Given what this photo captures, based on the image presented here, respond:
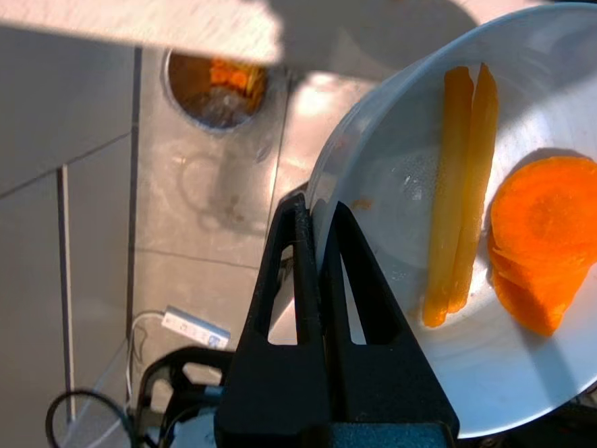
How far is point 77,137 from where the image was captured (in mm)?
751

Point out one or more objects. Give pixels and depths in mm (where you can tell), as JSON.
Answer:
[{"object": "tiled floor", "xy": [11, 153], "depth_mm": 576}, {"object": "scraps", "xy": [517, 214]}, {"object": "dish", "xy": [550, 361], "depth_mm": 203}, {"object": "trash bin", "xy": [216, 88], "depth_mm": 966}]

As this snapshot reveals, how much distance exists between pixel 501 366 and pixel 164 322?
4.083 ft

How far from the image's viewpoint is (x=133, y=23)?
0.277 metres

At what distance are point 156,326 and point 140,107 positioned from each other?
0.664 m

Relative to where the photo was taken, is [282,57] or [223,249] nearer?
[282,57]

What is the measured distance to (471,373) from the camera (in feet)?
0.671

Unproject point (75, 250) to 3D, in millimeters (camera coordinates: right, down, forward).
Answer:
(-434, 51, 830)

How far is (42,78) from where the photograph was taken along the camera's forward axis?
23.76 inches

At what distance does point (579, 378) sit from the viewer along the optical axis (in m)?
0.195

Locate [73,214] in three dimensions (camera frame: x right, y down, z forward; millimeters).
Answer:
(-417, -17, 791)

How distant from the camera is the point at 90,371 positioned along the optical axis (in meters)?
1.004

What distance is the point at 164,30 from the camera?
279 mm

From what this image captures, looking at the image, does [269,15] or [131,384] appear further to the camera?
[131,384]

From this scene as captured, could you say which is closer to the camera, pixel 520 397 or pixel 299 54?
pixel 520 397

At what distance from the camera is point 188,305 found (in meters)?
1.311

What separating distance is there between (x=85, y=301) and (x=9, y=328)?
0.279 metres

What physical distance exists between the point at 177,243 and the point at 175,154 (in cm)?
25.4
